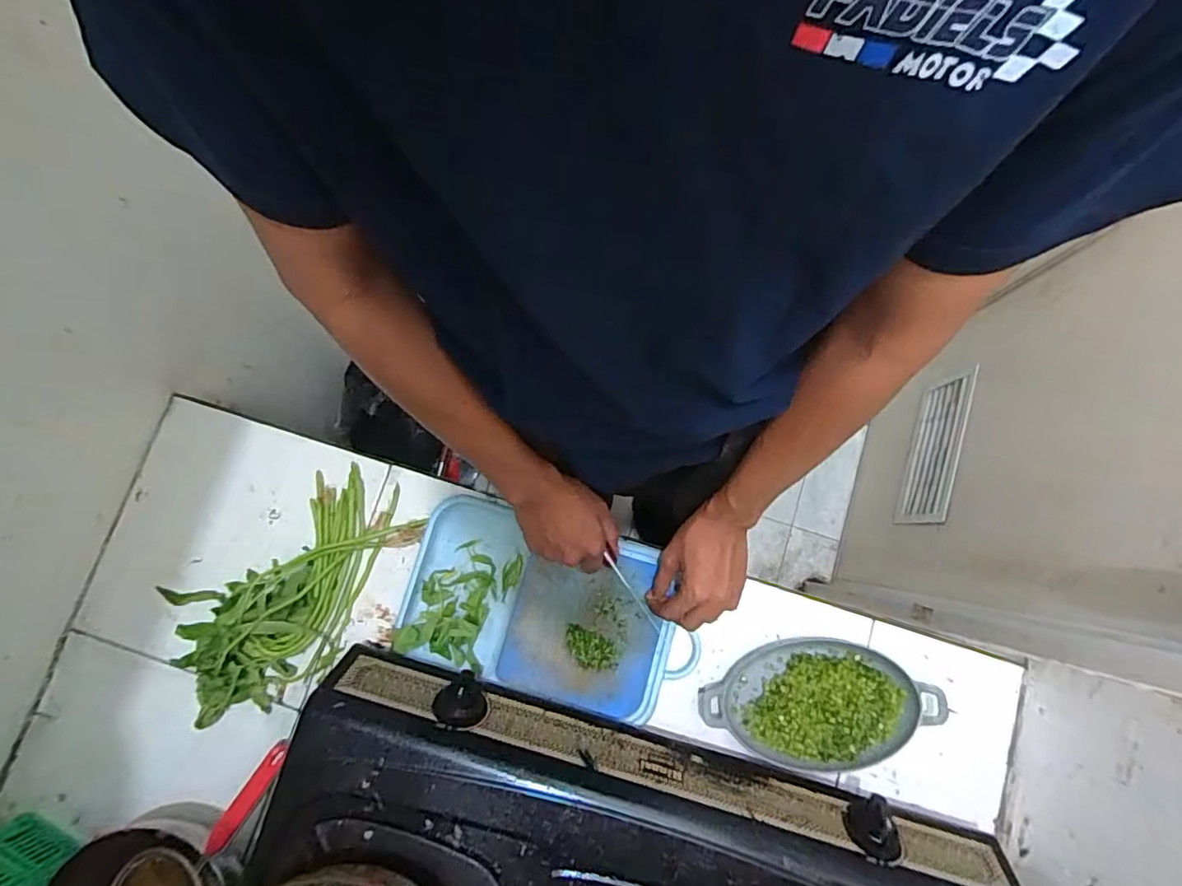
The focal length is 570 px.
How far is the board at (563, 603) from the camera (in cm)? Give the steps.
Edge pixels: (432, 511), (692, 672)
Actual span ≈ 34.6 cm
Span in pixels = √((692 - 432)² + (672 - 511)²) = 306 px
Depth = focal length · actual span / span in pixels = 570 · 34.6 / 306 = 64.5 cm
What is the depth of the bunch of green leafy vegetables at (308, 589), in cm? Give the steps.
Edge pixels: (170, 664), (398, 497)
Actual span ≈ 32.1 cm
Span in pixels = √((398 - 170)² + (664 - 497)²) = 283 px
Depth = focal length · actual span / span in pixels = 570 · 32.1 / 283 = 64.7 cm
